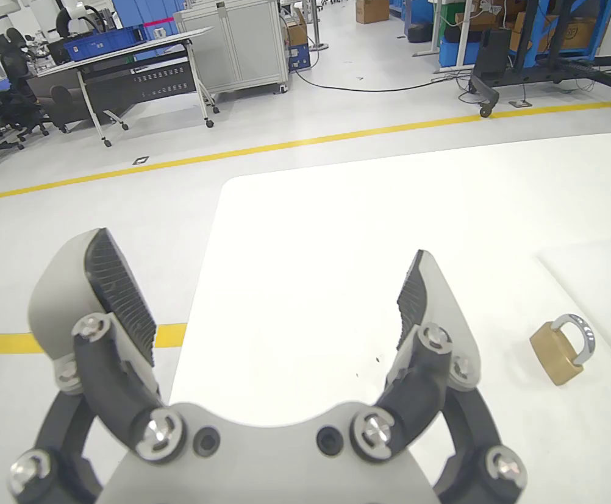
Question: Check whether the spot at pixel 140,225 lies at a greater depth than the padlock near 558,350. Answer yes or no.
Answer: yes

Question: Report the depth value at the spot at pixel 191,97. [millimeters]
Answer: approximately 3179 mm

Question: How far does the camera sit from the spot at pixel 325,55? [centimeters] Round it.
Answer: approximately 368 cm

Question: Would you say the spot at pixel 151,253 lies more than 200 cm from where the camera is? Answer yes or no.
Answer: no

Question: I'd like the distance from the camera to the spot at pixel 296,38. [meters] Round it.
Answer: approximately 3.22 m

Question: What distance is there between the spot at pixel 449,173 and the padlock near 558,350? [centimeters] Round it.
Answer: approximately 29 cm

